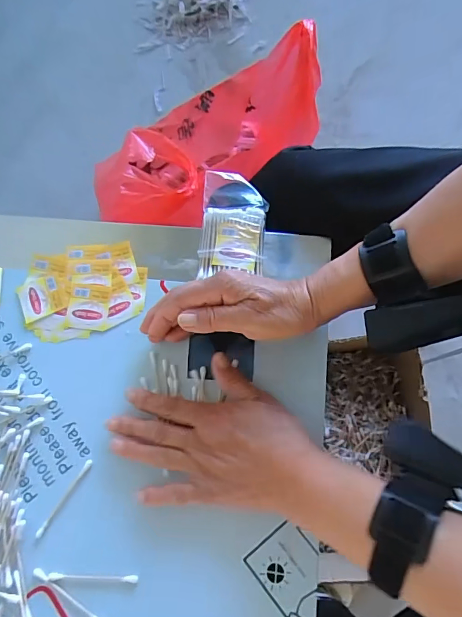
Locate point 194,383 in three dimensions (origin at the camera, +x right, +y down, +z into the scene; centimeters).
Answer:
(-3.2, 6.6, 38.3)

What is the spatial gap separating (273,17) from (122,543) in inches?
49.71

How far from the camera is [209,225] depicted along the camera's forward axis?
1.364 feet

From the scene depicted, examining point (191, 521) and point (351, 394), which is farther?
point (351, 394)

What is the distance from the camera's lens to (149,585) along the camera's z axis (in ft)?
1.128

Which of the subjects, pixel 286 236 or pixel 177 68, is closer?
pixel 286 236

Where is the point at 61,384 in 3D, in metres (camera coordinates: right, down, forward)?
(-0.156, 0.069, 0.395)

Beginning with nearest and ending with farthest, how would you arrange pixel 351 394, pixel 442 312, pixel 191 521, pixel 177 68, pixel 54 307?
pixel 442 312 < pixel 191 521 < pixel 54 307 < pixel 351 394 < pixel 177 68

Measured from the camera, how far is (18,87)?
1.091 meters

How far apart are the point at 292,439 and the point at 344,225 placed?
0.199 metres

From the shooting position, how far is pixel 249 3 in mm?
1086

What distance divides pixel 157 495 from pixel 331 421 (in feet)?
1.475

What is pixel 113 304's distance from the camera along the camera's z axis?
1.341ft

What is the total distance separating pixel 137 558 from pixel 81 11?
1.354 meters

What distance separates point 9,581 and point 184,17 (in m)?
1.183

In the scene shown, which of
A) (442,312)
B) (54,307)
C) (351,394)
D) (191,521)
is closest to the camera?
(442,312)

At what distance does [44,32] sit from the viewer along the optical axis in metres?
1.132

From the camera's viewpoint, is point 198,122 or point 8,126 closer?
point 198,122

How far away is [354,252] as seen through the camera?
0.331 m

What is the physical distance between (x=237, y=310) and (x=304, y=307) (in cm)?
5.3

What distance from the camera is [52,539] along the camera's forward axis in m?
0.358

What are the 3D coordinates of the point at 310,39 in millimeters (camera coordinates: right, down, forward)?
(105, -354, 566)

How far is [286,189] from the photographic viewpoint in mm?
415
